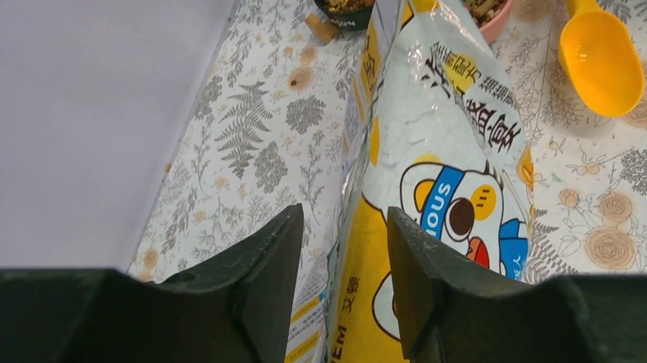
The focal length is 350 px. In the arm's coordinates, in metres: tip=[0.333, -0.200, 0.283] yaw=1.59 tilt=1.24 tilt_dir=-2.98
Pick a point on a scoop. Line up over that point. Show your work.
Scoop: pixel (598, 56)
Spot straight below the gripper: (361, 224)
Gap right in the picture ≈ 0.187 m
Gap up in the picture ≈ 0.203 m
Picture right, in the arm's axes = (cos(yaw), sin(yaw)) = (cos(1.59), sin(1.59)) = (-0.019, 1.000)
Picture up, in the arm's axes = (-sin(yaw), cos(yaw)) = (-1.000, -0.019)
Move = gap right × picture right + gap up × picture up = 0.187 × (-0.019, 1.000) + 0.203 × (-1.000, -0.019) = (-0.207, 0.183) m
Target = tip + move = (0.333, -0.200) + (-0.207, 0.183) = (0.126, -0.017) m
Length of the move = √((-0.207)² + 0.183²) = 0.276 m
Lined up to begin with (within 0.02 m)? 0.276 ≥ 0.02, so no
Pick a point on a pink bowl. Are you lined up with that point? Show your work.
Pink bowl: pixel (492, 29)
Spot straight below the gripper: (361, 224)
Gap right in the picture ≈ 0.089 m
Gap up in the picture ≈ 0.248 m
Picture right, in the arm's axes = (cos(yaw), sin(yaw)) = (cos(1.59), sin(1.59)) = (-0.019, 1.000)
Picture up, in the arm's axes = (-sin(yaw), cos(yaw)) = (-1.000, -0.019)
Move = gap right × picture right + gap up × picture up = 0.089 × (-0.019, 1.000) + 0.248 × (-1.000, -0.019) = (-0.250, 0.084) m
Target = tip + move = (0.333, -0.200) + (-0.250, 0.084) = (0.083, -0.116) m
Length of the move = √((-0.250)² + 0.084²) = 0.264 m
Lined up (within 0.02 m)? 0.264 ≥ 0.02, so no
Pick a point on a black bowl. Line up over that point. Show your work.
Black bowl: pixel (350, 21)
Spot straight below the gripper: (361, 224)
Gap right in the picture ≈ -0.082 m
Gap up in the picture ≈ 0.314 m
Picture right, in the arm's axes = (cos(yaw), sin(yaw)) = (cos(1.59), sin(1.59)) = (-0.019, 1.000)
Picture up, in the arm's axes = (-sin(yaw), cos(yaw)) = (-1.000, -0.019)
Move = gap right × picture right + gap up × picture up = -0.082 × (-0.019, 1.000) + 0.314 × (-1.000, -0.019) = (-0.312, -0.088) m
Target = tip + move = (0.333, -0.200) + (-0.312, -0.088) = (0.021, -0.288) m
Length of the move = √((-0.312)² + (-0.088)²) = 0.324 m
Lined up to begin with (within 0.02 m)? 0.324 ≥ 0.02, so no
